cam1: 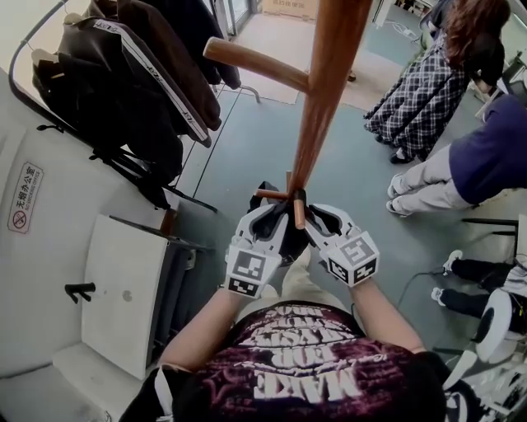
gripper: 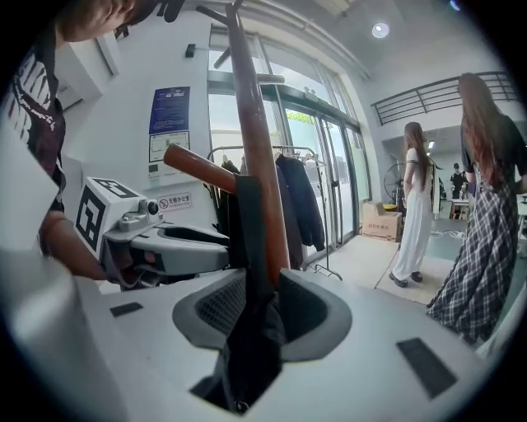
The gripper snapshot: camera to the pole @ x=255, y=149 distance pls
Roughly 12.4 cm.
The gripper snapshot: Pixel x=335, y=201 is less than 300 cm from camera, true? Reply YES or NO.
YES.
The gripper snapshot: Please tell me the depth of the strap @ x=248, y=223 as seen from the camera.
Roughly 10.5 cm.
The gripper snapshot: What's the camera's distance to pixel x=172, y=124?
Roughly 67.4 cm.
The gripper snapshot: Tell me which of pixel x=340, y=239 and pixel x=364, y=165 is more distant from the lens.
Pixel x=364, y=165.
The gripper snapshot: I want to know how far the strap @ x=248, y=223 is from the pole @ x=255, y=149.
Roughly 7.7 cm.
